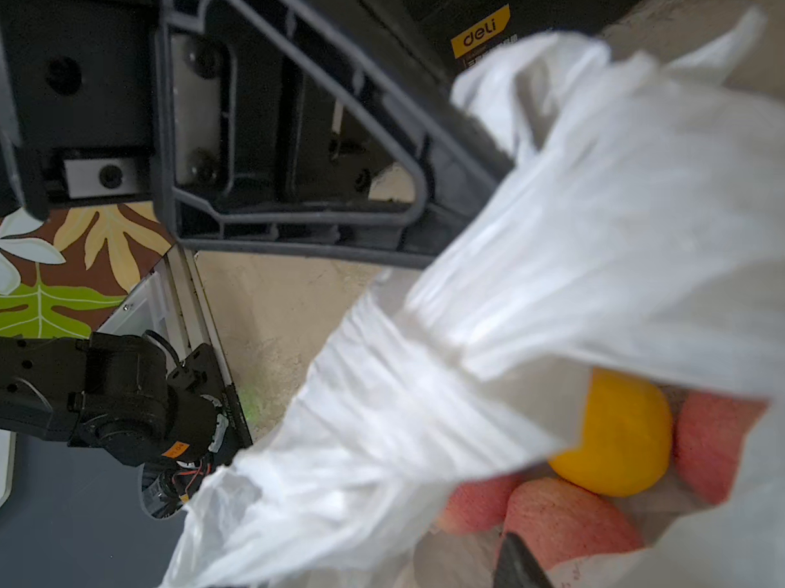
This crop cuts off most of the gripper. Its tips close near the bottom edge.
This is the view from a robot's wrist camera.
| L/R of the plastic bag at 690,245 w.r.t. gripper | right |
